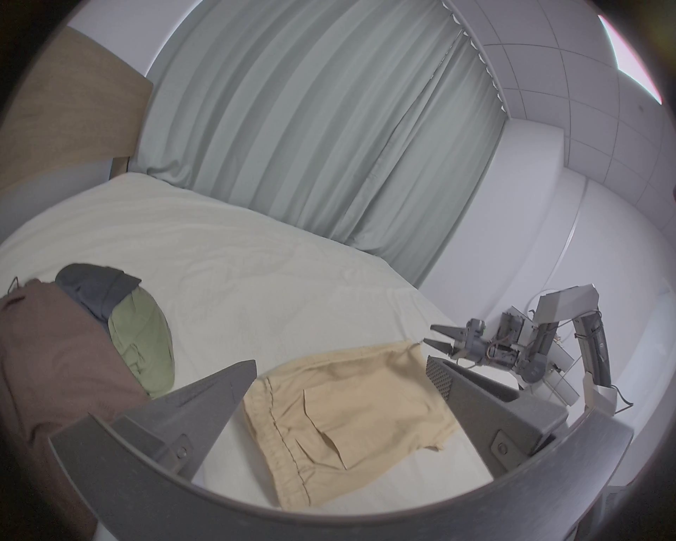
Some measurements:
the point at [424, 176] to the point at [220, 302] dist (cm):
167.7
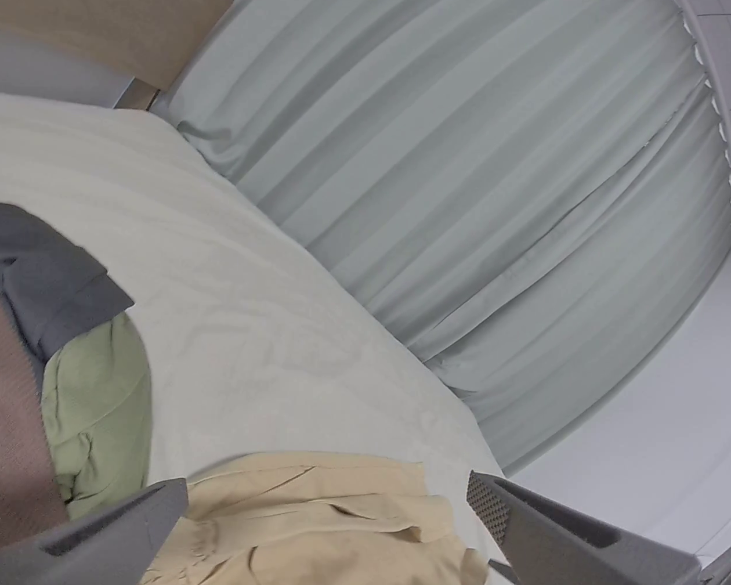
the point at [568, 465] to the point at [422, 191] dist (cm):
194.0
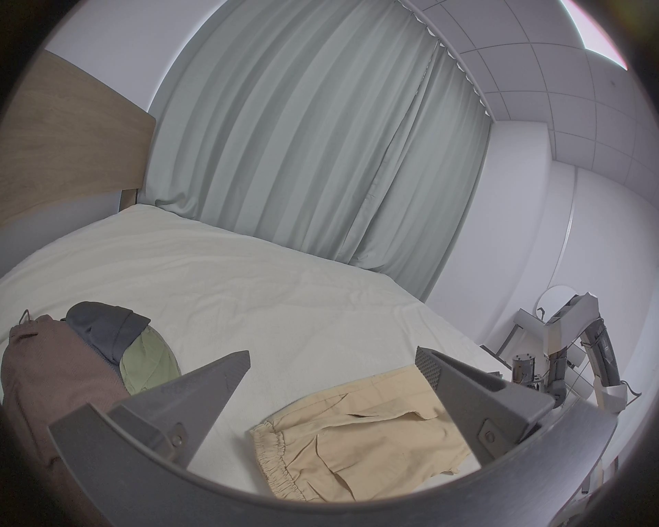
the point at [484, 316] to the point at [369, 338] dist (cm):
194.9
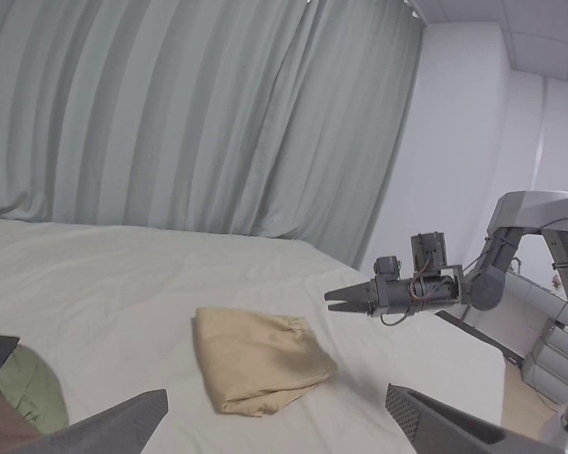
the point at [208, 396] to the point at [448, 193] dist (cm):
231.6
